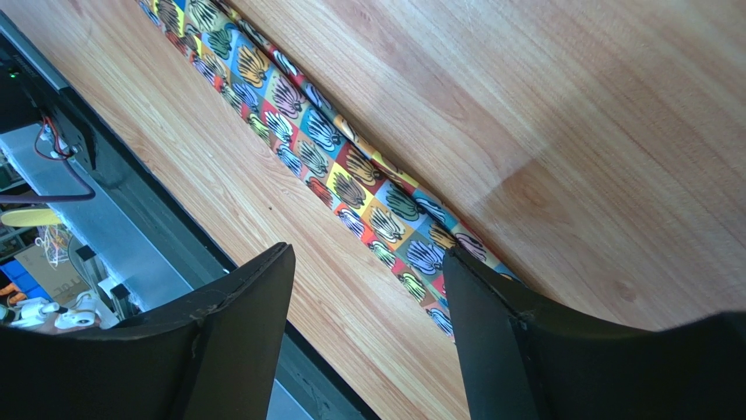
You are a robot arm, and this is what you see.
my fingertips and the fabric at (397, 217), less than 5 centimetres apart? Answer yes or no.
Answer: Yes
